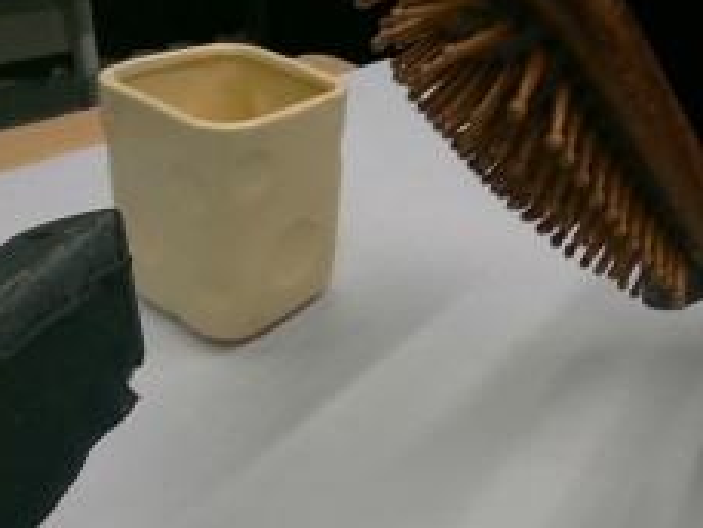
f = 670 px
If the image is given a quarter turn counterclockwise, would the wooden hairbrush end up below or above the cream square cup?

Above

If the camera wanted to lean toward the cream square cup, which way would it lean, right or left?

Left

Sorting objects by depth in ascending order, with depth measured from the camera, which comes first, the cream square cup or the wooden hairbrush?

The wooden hairbrush

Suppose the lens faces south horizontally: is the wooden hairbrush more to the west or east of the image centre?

West

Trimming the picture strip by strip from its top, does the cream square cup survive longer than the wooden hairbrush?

Yes

